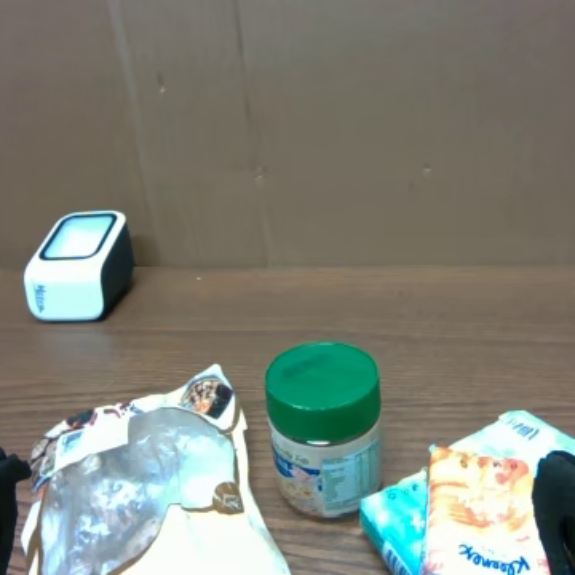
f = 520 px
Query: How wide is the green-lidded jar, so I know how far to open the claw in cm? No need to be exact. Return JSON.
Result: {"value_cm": 6}
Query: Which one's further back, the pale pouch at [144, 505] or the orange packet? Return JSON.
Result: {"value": "pale pouch"}
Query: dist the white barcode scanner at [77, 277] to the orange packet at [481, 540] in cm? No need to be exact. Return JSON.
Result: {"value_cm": 45}
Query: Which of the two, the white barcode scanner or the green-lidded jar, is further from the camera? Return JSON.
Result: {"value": "white barcode scanner"}
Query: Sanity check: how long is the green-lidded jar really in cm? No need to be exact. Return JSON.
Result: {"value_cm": 10}
